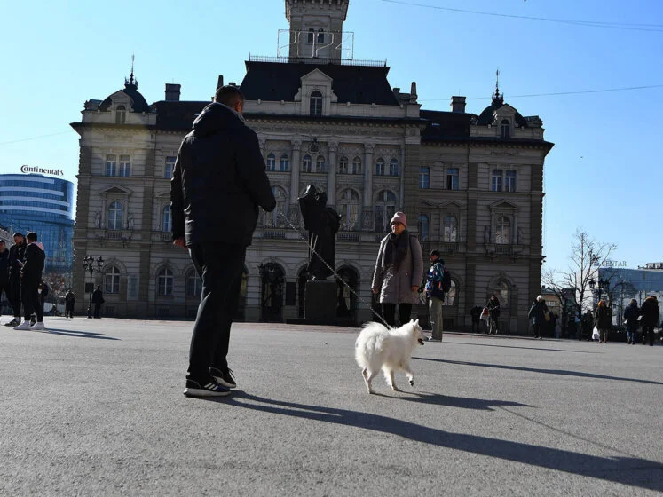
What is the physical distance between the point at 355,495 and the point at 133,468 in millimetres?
979

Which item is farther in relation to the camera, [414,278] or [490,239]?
[490,239]

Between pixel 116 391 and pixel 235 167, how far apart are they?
72.7 inches

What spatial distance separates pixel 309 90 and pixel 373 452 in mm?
56183

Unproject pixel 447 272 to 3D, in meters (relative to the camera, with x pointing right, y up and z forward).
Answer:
(2.59, -0.54, 18.50)

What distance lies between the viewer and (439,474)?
364cm

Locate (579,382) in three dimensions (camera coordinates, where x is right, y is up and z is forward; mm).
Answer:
(2582, -1393, 8699)

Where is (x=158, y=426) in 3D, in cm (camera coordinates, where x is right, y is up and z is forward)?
(-95, -98, 452)

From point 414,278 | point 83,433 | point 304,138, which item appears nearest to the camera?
point 83,433

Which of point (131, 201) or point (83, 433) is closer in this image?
point (83, 433)

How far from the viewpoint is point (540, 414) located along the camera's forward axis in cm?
581

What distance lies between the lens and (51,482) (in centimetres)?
322

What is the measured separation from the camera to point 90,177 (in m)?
59.9

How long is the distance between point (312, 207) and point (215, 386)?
18513 mm

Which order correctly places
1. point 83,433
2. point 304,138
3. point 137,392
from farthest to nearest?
point 304,138, point 137,392, point 83,433

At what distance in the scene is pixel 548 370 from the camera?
10.3 meters

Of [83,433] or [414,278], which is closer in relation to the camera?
[83,433]

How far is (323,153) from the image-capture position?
59.1 m

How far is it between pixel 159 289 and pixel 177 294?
4.82 ft

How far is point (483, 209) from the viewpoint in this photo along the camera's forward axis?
62.7m

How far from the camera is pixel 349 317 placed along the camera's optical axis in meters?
27.9

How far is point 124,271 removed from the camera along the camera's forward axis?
59.1m

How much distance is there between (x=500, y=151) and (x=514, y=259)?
8.40 m
